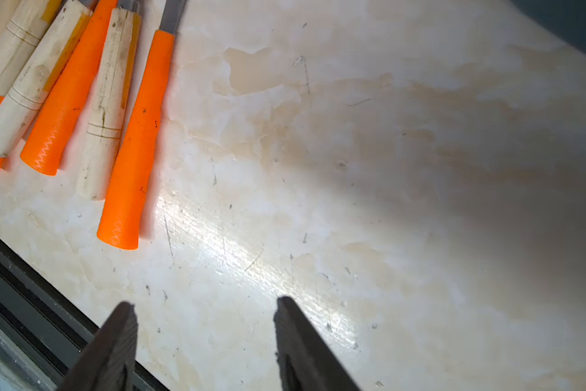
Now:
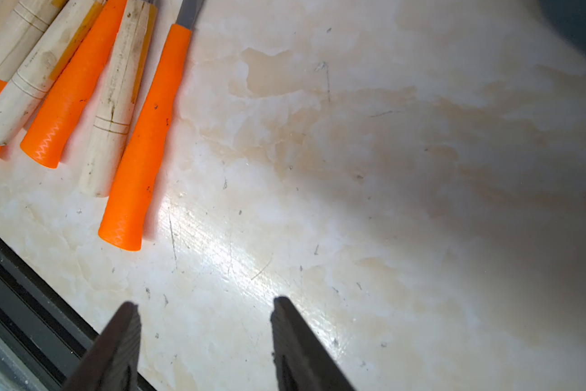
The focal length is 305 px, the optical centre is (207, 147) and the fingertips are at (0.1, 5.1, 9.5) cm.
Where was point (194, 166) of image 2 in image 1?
[184, 165]
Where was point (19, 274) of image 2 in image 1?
[27, 278]
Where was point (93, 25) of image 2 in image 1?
[82, 37]
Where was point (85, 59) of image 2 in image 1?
[76, 69]
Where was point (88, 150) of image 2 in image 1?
[83, 156]
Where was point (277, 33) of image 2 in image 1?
[256, 31]
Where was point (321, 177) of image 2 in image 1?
[306, 167]
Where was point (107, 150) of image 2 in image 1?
[100, 155]
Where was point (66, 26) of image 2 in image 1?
[56, 39]
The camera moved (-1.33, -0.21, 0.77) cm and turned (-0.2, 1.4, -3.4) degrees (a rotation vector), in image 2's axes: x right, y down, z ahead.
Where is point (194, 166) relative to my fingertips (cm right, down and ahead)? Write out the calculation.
Same point in image 1: (184, 165)
Lens distortion: small
With the camera's turn undone = (184, 165) rotated by (0.2, -1.4, 3.4) degrees = (176, 162)
Shift in x = 176 - 194 = -18 px
Pixels from centre = 176 - 207 = -31 px
Depth = (focal length * move right - pixels from centre * move ahead) / shift = (305 * (-1.33) - (-31) * 0.77) / (-18) = (-405.65 - (-23.87)) / (-18) = -381.78 / (-18) = 21.2 cm
Right of the camera = (x - centre x) * depth / focal length = (194 - 207) * 21.2 / 305 = -0.9 cm
Down from the camera = (y - centre y) * depth / focal length = (166 - 147) * 21.2 / 305 = 1.3 cm
Offset = (right, down, depth) - fingertips = (-0.9, 1.3, 21.2) - (0.1, 5.1, 9.5) = (-1.0, -3.8, 11.7) cm
If I closed now, would that point be between the fingertips? no
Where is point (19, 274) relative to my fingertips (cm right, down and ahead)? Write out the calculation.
Same point in image 1: (27, 278)
Lens distortion: small
With the camera's turn undone = (27, 278) rotated by (0.2, -1.4, 3.4) degrees = (9, 267)
Shift in x = 9 - 19 = -10 px
Pixels from centre = 9 - 207 = -198 px
Depth = (focal length * move right - pixels from centre * move ahead) / shift = (305 * (-1.33) - (-198) * 0.77) / (-10) = (-405.65 - (-152.46)) / (-10) = -253.19 / (-10) = 25.3 cm
Right of the camera ≈ -15.5 cm
Down from the camera ≈ 9.9 cm
Offset = (right, down, depth) - fingertips = (-15.5, 9.9, 25.3) - (0.1, 5.1, 9.5) = (-15.6, 4.8, 15.8) cm
If I closed now, would that point be between the fingertips? no
